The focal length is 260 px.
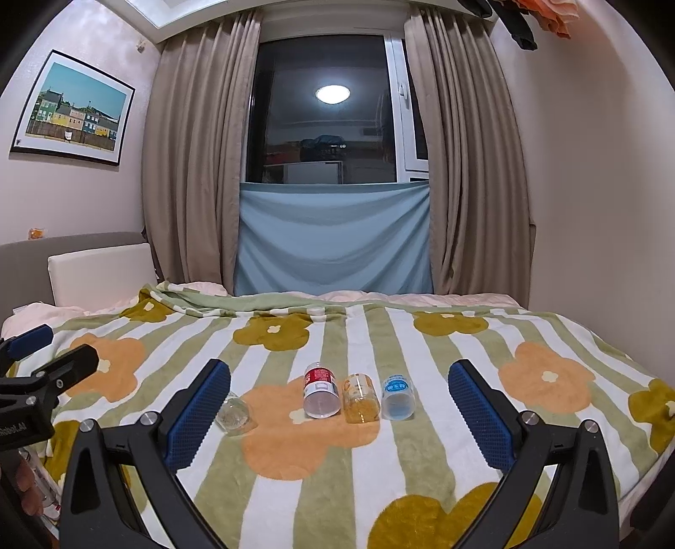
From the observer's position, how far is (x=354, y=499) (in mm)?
242

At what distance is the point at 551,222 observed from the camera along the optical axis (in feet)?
3.33

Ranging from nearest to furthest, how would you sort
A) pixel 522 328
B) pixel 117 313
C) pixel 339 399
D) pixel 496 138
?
pixel 339 399 → pixel 522 328 → pixel 117 313 → pixel 496 138

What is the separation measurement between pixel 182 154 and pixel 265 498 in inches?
58.38

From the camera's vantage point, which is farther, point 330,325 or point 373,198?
point 373,198

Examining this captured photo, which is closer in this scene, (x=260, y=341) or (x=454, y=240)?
(x=260, y=341)

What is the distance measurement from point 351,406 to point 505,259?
134.1cm

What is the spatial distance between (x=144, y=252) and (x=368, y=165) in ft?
4.56

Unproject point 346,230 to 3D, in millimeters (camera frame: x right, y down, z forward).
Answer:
(52, -306, 1374)

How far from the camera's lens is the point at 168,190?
1.12 metres

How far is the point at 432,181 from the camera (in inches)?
49.83

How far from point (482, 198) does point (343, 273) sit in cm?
90.8

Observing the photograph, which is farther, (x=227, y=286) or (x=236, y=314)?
(x=227, y=286)

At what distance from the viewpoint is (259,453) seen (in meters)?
0.32

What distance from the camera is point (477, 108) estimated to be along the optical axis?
1144 millimetres

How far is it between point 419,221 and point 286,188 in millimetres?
763

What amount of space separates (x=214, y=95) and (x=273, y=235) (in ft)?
2.99

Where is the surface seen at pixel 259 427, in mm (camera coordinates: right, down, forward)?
(-133, 240, 385)

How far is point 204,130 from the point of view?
1.05m

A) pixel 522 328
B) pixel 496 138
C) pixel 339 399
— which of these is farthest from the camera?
pixel 496 138

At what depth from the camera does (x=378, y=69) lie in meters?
1.34

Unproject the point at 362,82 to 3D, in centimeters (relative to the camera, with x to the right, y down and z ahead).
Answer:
(17.3, -141.1, 136.3)

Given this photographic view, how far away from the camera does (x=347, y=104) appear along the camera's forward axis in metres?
1.40
